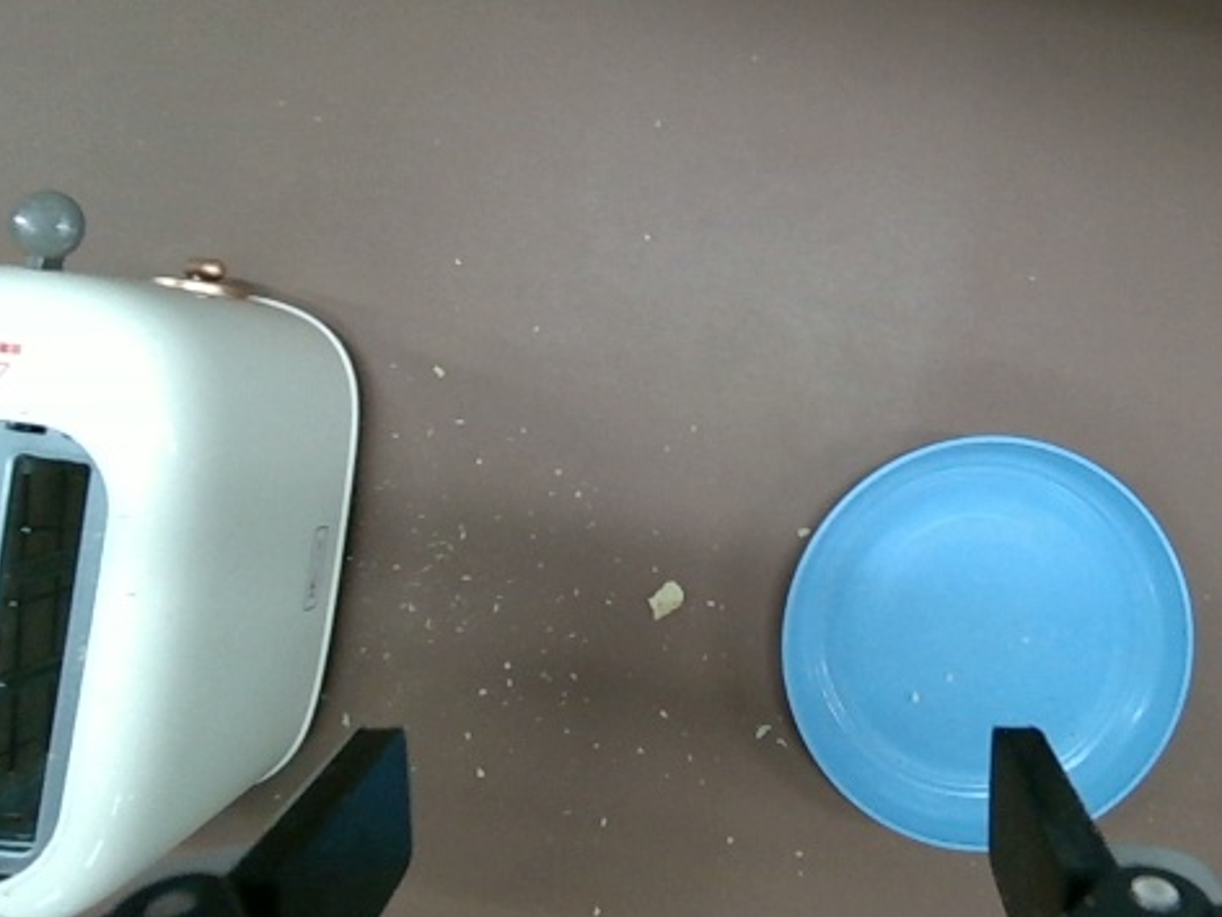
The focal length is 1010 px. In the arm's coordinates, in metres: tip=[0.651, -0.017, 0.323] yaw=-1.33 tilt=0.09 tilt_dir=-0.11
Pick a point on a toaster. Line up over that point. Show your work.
Toaster: at (143, 439)
Going straight down, the gripper lands at: (726, 492)
Offset right in the image ≈ -0.188 m
Offset up in the image ≈ 0.043 m
Image right, in the arm's axes = (cos(yaw), sin(yaw)) = (cos(-1.33), sin(-1.33)) = (0.238, -0.971)
Image up, in the arm's axes = (-sin(yaw), cos(yaw)) = (0.971, 0.238)
Move = offset right * image right + offset up * image up = -0.188 * (0.238, -0.971) + 0.043 * (0.971, 0.238) = (-0.003, 0.193) m
Target = tip + move = (0.651, -0.017) + (-0.003, 0.193) = (0.648, 0.176) m
Distance to move = sqrt((-0.003)^2 + 0.193^2) = 0.193 m
Lined up already (within 0.02 m)? 0.193 >= 0.02, so no
